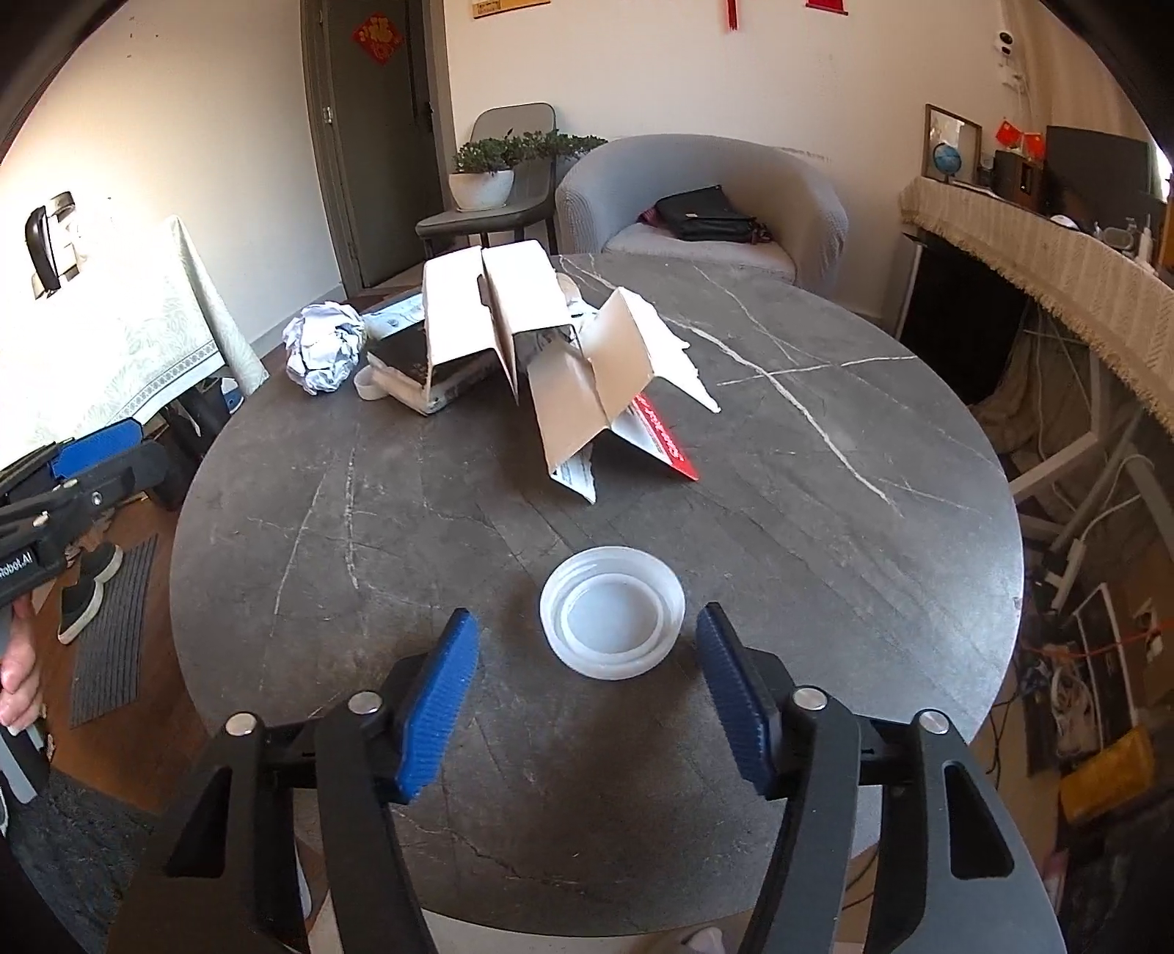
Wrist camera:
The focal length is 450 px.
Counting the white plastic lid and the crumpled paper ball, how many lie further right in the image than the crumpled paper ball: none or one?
One
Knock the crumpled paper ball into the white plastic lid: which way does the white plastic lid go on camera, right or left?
Right
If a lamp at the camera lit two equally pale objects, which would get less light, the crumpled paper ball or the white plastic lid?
The crumpled paper ball
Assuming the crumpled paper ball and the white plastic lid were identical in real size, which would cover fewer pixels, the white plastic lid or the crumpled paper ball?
The crumpled paper ball
